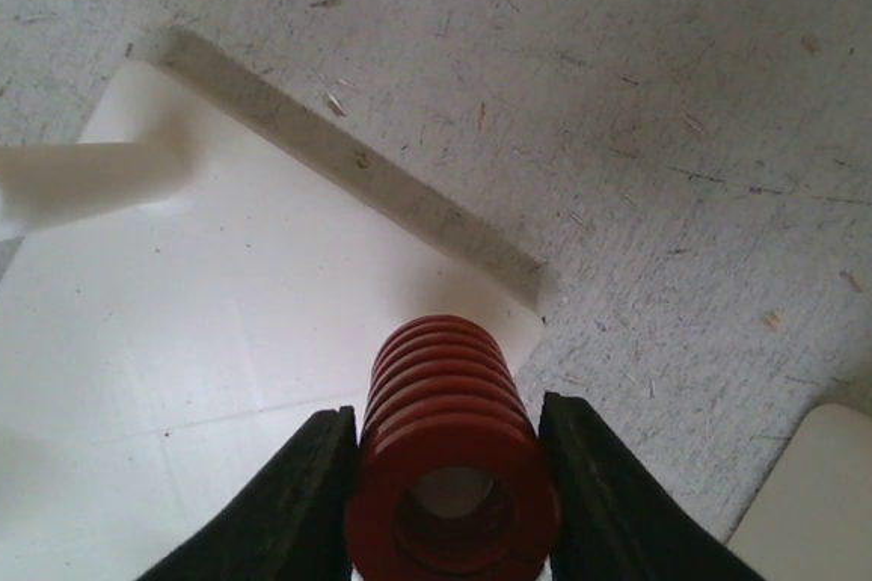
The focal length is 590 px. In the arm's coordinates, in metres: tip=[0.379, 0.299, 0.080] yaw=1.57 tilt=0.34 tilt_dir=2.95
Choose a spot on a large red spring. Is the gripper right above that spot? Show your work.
Large red spring: pixel (453, 509)
Spot straight below the gripper: (438, 430)
Gap right in the image ≈ 0.002 m
Gap up in the image ≈ -0.011 m
Image right, in the arm's axes = (cos(yaw), sin(yaw)) = (cos(1.57), sin(1.57)) = (0.001, 1.000)
Image up, in the arm's axes = (-sin(yaw), cos(yaw)) = (-1.000, 0.001)
Move = gap right * image right + gap up * image up = 0.002 * (0.001, 1.000) + (-0.011) * (-1.000, 0.001) = (0.011, 0.002) m
New position = tip + move = (0.379, 0.299) + (0.011, 0.002) = (0.390, 0.301) m
Length of the move = sqrt(0.011^2 + 0.002^2) = 0.011 m
Lined up (within 0.02 m)? 0.011 < 0.02, so yes
